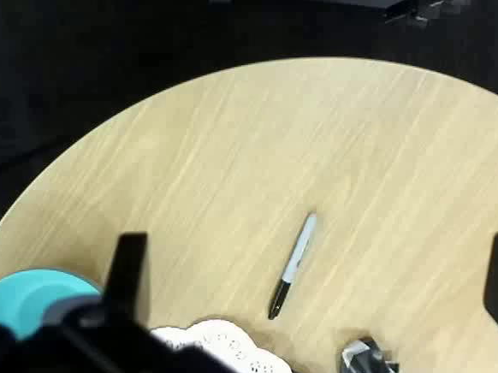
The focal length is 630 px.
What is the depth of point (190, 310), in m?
0.74
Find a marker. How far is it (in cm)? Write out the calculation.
Location: (309, 222)
Opposite edges: (270, 318), (315, 213)
Apparent size = √((315 − 270)² + (318 − 213)²) = 114 px
True size ≈ 13.4 cm
Depth = focal length × true size / apparent size = 630 × 13.4 / 114 = 74.1 cm
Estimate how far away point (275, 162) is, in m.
0.71
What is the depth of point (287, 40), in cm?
140.2
